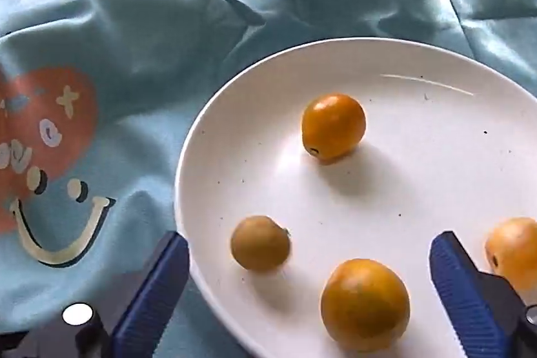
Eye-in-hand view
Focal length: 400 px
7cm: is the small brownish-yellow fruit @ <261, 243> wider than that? no
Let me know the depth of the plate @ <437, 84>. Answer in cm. ~29.4cm
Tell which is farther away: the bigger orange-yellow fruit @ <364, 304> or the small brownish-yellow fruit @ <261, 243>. the small brownish-yellow fruit
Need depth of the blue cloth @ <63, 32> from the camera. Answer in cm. ~22.8cm
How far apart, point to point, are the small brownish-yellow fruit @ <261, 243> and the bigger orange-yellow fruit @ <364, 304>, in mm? ~55mm
